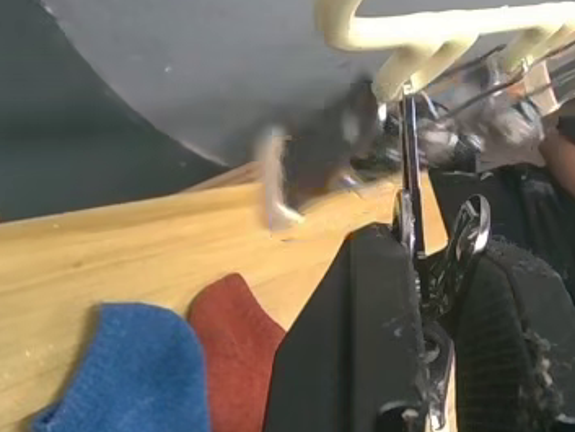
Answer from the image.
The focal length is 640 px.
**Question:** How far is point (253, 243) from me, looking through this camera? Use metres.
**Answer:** about 0.389 metres

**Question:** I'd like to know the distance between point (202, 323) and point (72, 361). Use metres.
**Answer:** about 0.070 metres

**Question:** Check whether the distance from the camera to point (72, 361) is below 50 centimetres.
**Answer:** yes

